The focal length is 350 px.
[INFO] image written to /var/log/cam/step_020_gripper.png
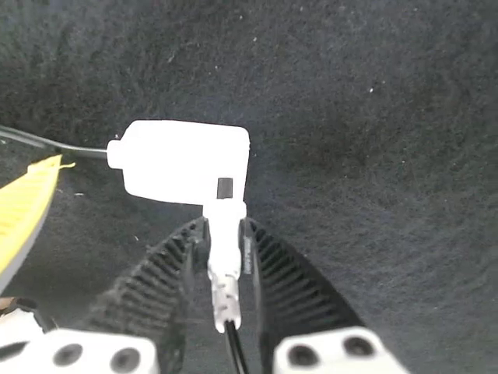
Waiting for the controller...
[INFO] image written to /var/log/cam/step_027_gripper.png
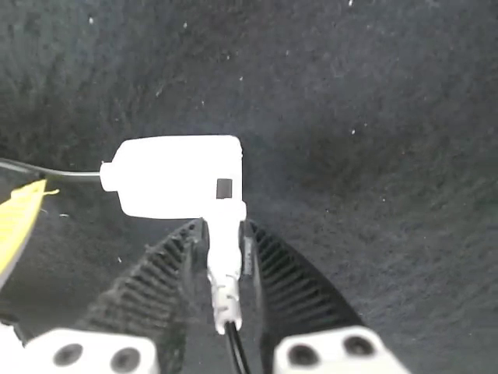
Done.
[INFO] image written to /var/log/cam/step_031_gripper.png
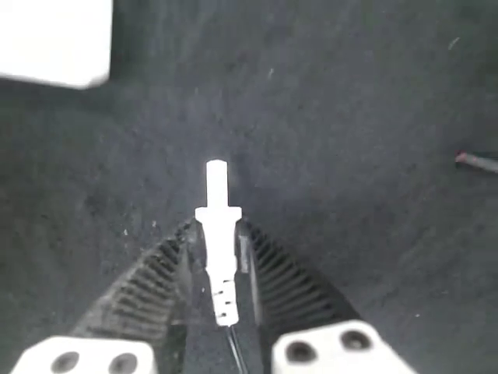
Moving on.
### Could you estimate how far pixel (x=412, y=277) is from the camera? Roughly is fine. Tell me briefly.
6in, roughly.

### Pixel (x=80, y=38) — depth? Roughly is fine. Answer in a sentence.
The depth is 4in.

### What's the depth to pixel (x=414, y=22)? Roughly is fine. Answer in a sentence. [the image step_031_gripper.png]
It's about 4in away.

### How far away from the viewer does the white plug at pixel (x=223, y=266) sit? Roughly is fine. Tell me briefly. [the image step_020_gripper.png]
Roughly 5in from the viewpoint.

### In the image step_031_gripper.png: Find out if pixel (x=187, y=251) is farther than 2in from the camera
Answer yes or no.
yes

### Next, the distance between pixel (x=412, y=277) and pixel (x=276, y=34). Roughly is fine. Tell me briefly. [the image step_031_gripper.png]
Estimated: 4in.

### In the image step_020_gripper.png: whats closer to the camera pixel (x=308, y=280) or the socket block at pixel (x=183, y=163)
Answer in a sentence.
Pixel (x=308, y=280) is the nearer one.

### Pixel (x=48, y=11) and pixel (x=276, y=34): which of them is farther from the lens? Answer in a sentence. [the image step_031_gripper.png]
That's pixel (x=276, y=34).

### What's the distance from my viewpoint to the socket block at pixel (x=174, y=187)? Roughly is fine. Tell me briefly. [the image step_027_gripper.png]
6in from the camera.

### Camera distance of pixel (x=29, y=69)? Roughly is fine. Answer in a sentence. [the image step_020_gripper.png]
It's about 5in away.

